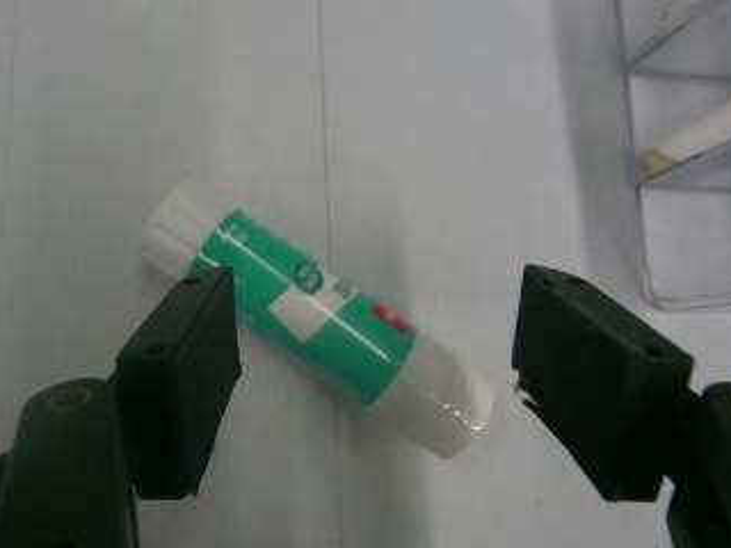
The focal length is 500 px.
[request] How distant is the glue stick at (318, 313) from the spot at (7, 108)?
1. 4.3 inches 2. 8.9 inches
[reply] 1. 4.3 inches
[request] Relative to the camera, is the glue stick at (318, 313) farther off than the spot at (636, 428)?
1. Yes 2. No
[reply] 1. Yes
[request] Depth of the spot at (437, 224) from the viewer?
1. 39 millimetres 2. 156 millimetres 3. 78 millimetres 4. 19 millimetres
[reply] 2. 156 millimetres
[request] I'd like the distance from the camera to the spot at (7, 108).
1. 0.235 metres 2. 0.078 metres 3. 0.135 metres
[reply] 3. 0.135 metres
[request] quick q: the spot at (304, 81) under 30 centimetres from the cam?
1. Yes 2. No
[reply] 1. Yes
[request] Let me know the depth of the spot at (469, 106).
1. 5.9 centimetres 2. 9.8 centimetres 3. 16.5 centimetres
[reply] 3. 16.5 centimetres
